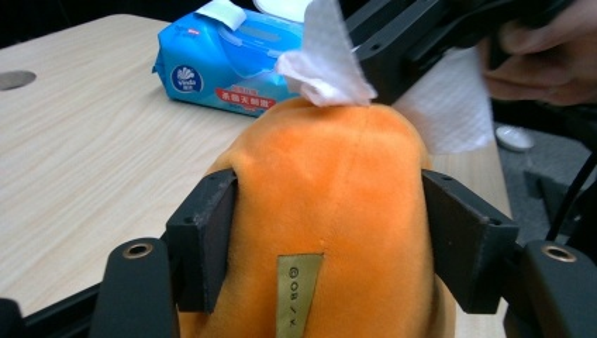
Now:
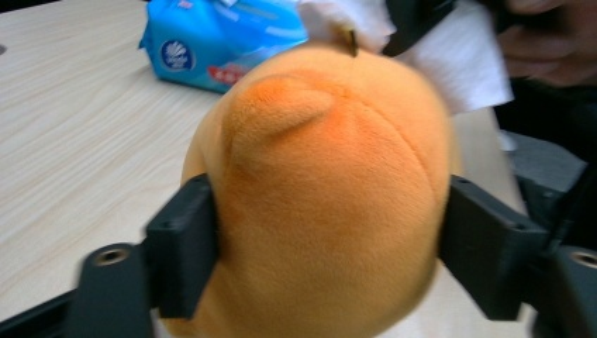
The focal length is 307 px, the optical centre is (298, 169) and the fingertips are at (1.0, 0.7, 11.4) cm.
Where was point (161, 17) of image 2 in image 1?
[171, 45]
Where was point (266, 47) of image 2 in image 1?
[268, 69]
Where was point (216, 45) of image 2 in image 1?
[221, 70]
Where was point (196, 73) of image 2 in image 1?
[204, 94]
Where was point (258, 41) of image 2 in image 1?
[260, 64]
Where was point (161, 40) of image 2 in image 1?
[172, 65]
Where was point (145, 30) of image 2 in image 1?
[158, 55]
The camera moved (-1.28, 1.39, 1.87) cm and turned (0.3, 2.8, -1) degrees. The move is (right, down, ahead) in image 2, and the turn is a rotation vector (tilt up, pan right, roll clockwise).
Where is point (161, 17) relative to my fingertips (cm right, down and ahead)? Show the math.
Match in image 1: (171, 45)
Lens distortion: small
Corrected for the turn = (171, 45) rotated by (-0.3, -2.8, 1) degrees = (156, 42)
Shift in y = 42 - 17 = 25 px
Pixels from centre = 42 - 169 = -127 px
Depth = (focal length * move down - pixels from centre * move ahead) / shift = (307 * 1.39 - (-127) * 1.87) / 25 = (426.73 - (-237.49)) / 25 = 664.22 / 25 = 26.6 cm
Right of the camera: about -12.0 cm
Down from the camera: about -13.3 cm
From the fingertips = (right, down, depth) - fingertips = (-12.0, -13.3, 26.6) - (1.0, 0.7, 11.4) = (-13.0, -14.0, 15.2) cm
Is that point where the fingertips would close? no
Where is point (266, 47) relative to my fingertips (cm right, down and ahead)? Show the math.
Match in image 1: (268, 69)
Lens distortion: small
Corrected for the turn = (268, 69) rotated by (-0.3, -2.8, 1) degrees = (255, 70)
Shift in y = 70 - 47 = 23 px
Pixels from centre = 70 - 169 = -99 px
Depth = (focal length * move down - pixels from centre * move ahead) / shift = (307 * 1.39 - (-99) * 1.87) / 23 = (426.73 - (-185.13)) / 23 = 611.86 / 23 = 26.6 cm
Right of the camera = (x - centre x) * depth / focal length = (266 - 298) * 26.6 / 307 = -2.8 cm
Down from the camera = (y - centre y) * depth / focal length = (47 - 169) * 26.6 / 307 = -10.6 cm
From the fingertips = (right, down, depth) - fingertips = (-2.8, -10.6, 26.6) - (1.0, 0.7, 11.4) = (-3.8, -11.3, 15.2) cm
Is that point where the fingertips would close? no
